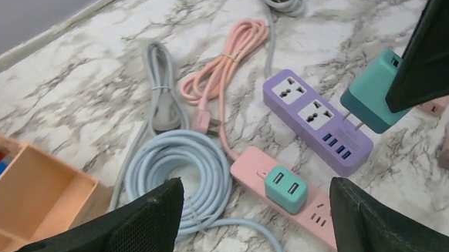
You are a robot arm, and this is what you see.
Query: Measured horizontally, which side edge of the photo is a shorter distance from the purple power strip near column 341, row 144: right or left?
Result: right
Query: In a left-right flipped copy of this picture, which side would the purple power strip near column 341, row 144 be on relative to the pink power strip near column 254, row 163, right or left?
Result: left
